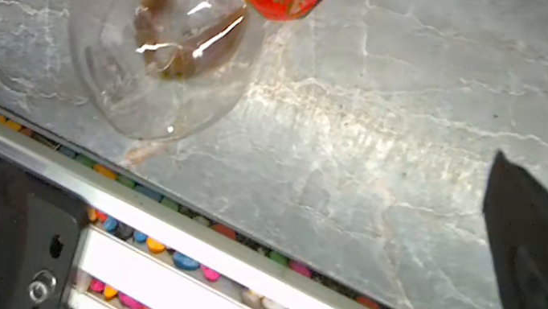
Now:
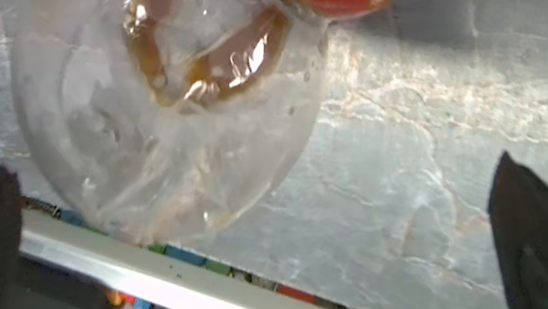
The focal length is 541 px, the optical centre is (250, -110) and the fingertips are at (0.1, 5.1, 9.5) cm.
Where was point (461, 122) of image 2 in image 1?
[348, 113]
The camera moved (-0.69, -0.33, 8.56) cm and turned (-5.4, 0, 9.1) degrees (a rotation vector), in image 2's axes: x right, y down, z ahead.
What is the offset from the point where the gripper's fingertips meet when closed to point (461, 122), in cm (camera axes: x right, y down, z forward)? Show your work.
Same point in image 1: (348, 113)
Lens distortion: small
With the camera's turn undone = (348, 113) rotated by (5.4, 0, -9.1) degrees = (374, 38)
Shift in x = 374 - 461 = -87 px
Pixels from centre = 374 - 250 = 124 px
Depth = (focal length × move right - pixels from centre × move ahead) / shift = (541 × (-0.69) - 124 × 8.56) / (-87) = (-373.29 - 1061.44) / (-87) = -1434.73 / (-87) = 16.5 cm
Right of the camera ≈ 6.4 cm
Down from the camera ≈ 6.6 cm
From the fingertips = (right, down, depth) - fingertips = (6.4, 6.6, 16.5) - (0.1, 5.1, 9.5) = (6.3, 1.5, 7.0) cm
Would closing now pinch that exact spot? no
